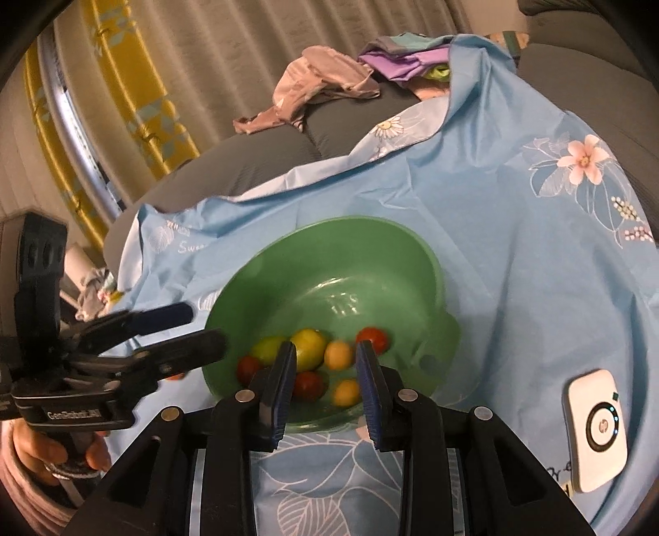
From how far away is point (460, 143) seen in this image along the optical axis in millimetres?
405

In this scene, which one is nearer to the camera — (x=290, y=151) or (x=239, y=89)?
(x=290, y=151)

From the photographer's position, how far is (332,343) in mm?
218

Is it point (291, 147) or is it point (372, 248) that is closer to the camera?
point (372, 248)

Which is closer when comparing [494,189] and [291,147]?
[494,189]

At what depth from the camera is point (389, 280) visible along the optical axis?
0.832 ft

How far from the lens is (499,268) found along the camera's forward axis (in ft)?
0.755

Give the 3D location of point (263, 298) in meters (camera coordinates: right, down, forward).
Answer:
(-0.071, 0.018, 0.276)

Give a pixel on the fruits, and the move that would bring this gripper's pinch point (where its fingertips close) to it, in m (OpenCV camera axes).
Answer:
[307,344], offset (-0.020, 0.018, 0.088)

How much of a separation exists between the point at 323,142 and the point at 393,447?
57.9 cm

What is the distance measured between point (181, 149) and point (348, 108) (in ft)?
2.526

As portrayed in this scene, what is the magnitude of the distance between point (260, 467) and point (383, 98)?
67.4 centimetres

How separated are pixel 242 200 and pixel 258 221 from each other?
0.203 feet

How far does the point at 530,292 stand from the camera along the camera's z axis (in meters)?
0.193

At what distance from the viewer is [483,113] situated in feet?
1.188

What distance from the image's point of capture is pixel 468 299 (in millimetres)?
223

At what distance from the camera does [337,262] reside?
0.916 ft

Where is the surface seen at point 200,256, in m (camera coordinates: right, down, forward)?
(-0.295, -0.060, 0.532)
